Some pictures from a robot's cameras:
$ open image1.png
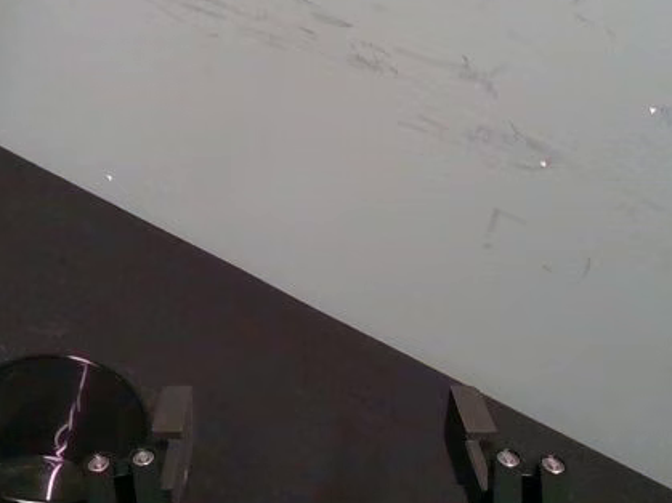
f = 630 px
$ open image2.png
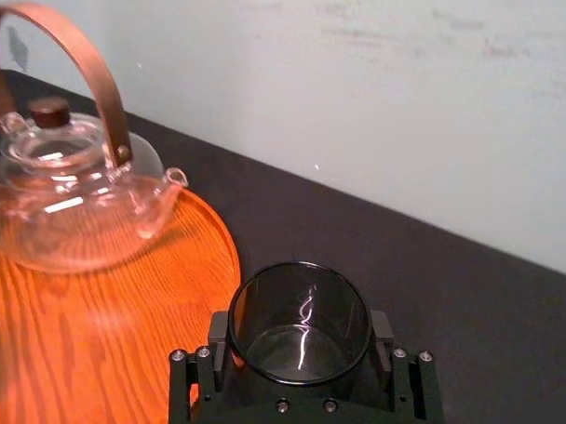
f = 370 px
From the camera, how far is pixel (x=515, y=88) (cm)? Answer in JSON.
{"answer_cm": 29.1}
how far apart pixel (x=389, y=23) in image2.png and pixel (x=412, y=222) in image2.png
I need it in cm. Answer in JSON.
{"answer_cm": 19.3}
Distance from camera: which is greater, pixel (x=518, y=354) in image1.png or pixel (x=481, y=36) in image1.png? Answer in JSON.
{"answer": "pixel (x=518, y=354) in image1.png"}
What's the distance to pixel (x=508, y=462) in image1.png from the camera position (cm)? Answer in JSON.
{"answer_cm": 15.6}
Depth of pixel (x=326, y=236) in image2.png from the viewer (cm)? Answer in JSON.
{"answer_cm": 36.0}
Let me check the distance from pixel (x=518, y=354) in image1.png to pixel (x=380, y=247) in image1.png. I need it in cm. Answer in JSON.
{"answer_cm": 12.1}
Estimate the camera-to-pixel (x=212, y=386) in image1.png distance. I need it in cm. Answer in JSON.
{"answer_cm": 34.6}
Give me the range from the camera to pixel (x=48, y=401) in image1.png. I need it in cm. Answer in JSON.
{"answer_cm": 25.1}
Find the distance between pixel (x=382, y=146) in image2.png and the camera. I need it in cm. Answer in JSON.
{"answer_cm": 37.6}
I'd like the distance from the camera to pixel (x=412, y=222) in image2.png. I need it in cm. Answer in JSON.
{"answer_cm": 38.4}
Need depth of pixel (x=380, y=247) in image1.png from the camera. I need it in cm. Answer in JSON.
{"answer_cm": 43.3}
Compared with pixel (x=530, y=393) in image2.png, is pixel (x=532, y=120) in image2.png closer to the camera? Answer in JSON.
{"answer": false}
